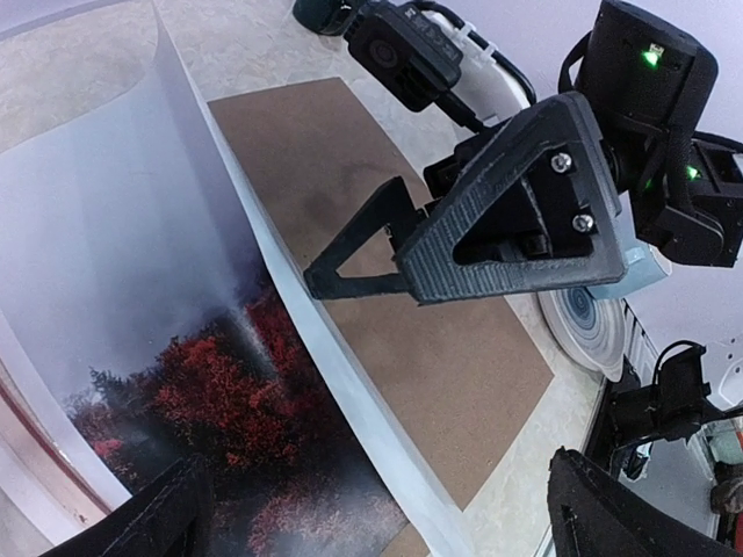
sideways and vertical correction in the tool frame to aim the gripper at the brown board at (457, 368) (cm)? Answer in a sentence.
Aligning the claw with the brown board at (457, 368) in gripper coordinates takes 7 centimeters right and 13 centimeters down.

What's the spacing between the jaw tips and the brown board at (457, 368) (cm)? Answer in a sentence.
Right now, the brown board at (457, 368) is 26 centimeters from the gripper tips.

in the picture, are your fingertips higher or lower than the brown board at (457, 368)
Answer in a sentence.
The fingertips are lower in the picture.

